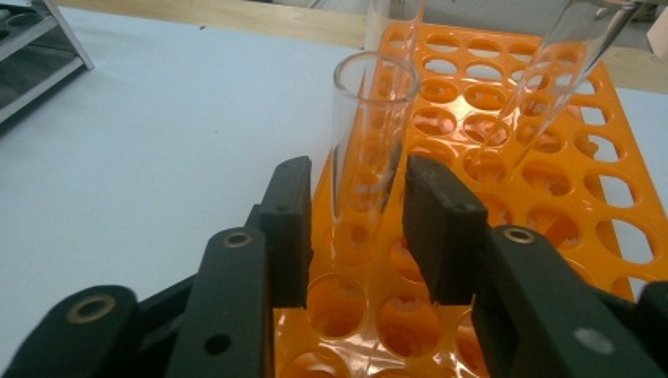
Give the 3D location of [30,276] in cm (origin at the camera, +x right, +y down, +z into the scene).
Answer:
(-14.5, 4.2, 16.2)

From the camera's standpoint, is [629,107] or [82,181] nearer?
[82,181]

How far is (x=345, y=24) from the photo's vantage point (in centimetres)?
34.9

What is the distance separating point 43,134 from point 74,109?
2.7 centimetres

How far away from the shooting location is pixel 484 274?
7.2cm

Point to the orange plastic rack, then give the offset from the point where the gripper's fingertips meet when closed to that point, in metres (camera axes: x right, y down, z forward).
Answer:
(553,207), offset (0.071, 0.000, 0.011)

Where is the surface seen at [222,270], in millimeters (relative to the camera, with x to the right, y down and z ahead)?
(-20, 15, 62)

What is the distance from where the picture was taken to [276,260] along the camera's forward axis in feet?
0.242

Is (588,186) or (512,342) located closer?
(512,342)

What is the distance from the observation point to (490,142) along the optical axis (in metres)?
0.138

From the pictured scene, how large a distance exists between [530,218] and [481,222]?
6.4cm

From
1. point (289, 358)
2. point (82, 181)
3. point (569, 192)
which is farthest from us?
point (82, 181)

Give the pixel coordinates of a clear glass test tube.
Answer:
[371, 133]

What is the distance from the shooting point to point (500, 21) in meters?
1.733

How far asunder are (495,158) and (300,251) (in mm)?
99

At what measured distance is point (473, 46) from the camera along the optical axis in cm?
19.7

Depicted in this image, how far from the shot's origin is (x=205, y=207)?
0.608 ft

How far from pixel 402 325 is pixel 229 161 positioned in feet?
0.479

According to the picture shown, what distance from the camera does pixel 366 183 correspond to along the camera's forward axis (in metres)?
0.084
